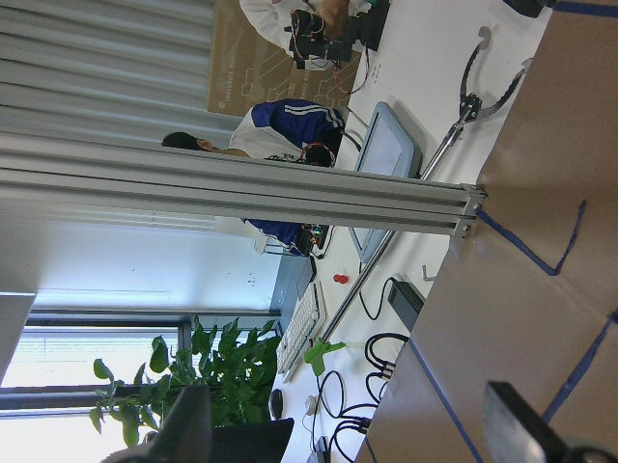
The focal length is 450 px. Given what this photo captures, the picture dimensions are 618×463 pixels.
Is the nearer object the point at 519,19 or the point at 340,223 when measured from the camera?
the point at 340,223

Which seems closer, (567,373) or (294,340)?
(567,373)

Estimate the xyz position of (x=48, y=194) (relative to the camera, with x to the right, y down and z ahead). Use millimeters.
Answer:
(-249, -35, 426)

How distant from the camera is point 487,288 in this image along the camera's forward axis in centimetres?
54.9

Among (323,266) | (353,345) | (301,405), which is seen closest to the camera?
(353,345)

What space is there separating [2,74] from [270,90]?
1.75m

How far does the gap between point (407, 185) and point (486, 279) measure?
0.15 meters

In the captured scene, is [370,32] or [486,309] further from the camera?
[370,32]

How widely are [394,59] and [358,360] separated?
67.9 cm

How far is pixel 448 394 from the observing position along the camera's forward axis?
1.983 ft

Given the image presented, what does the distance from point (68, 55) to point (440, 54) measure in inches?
114.61

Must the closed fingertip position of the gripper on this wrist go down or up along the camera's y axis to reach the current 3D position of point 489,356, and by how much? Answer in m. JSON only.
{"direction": "down", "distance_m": 0.092}

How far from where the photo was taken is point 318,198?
0.50 metres

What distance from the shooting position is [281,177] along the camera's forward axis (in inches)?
18.71

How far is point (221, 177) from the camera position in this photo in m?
0.46

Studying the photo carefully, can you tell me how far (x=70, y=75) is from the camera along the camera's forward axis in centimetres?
298.1

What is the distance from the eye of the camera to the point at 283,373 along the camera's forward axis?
1540 mm

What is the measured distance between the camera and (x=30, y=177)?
1.355ft

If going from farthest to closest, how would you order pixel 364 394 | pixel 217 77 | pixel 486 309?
pixel 217 77, pixel 364 394, pixel 486 309

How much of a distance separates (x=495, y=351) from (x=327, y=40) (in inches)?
34.19

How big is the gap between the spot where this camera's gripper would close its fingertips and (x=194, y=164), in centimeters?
33.7

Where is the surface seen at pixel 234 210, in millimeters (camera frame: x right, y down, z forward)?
(-82, -22, 479)

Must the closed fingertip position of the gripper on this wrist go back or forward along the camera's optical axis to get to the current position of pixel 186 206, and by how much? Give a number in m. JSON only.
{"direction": "forward", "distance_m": 0.304}

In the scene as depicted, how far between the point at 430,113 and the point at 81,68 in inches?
113.83

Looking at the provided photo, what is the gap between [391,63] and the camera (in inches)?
38.89

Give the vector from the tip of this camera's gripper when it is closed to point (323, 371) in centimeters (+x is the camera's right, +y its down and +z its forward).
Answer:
(2.4, 32.8, 107.2)

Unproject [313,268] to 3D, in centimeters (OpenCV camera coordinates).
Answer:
(0.7, 11.3, 136.5)
